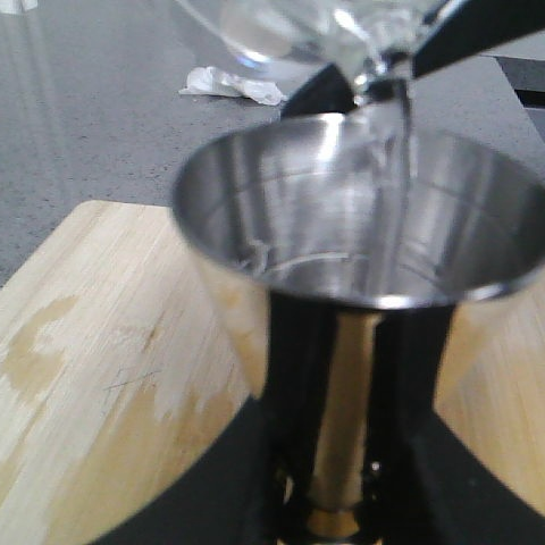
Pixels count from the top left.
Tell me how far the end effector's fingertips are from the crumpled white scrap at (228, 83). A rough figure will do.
about 43 cm
